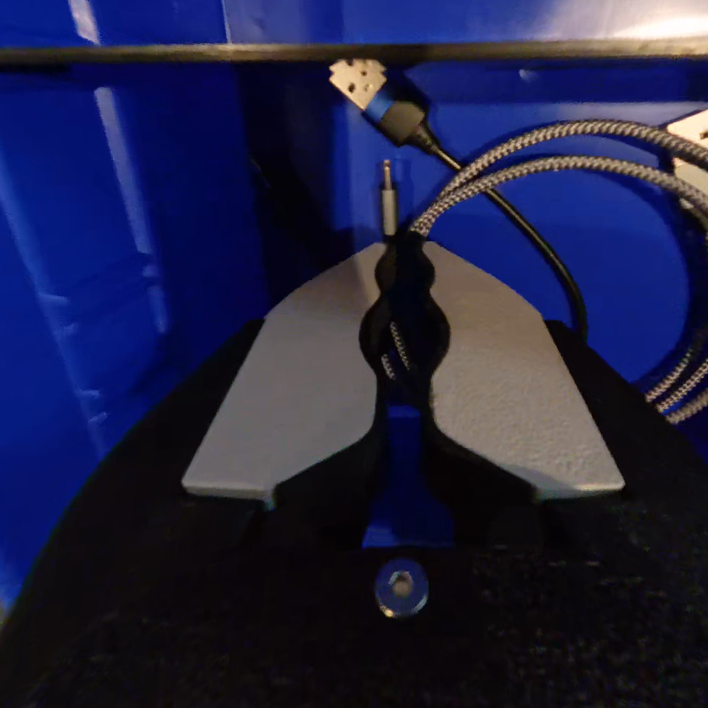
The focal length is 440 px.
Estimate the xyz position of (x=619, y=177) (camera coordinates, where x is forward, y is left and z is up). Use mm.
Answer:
(121, -83, 55)

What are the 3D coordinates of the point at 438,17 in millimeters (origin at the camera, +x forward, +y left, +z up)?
(109, -24, 95)

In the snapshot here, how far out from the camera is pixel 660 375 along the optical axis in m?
0.153

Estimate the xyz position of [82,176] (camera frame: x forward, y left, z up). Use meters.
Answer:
(0.096, 0.056, 0.039)

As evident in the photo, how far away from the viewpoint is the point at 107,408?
0.383 feet

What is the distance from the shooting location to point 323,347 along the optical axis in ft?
0.298

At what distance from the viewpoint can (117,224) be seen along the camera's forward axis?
107 millimetres

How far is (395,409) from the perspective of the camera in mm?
189

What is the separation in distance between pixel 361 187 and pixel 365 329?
0.068 meters

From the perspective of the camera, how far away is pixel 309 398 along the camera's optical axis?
8.2cm

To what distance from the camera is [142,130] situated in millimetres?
106

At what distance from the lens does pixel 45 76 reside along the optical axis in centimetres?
8.4

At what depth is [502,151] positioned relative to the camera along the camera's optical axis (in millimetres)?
117
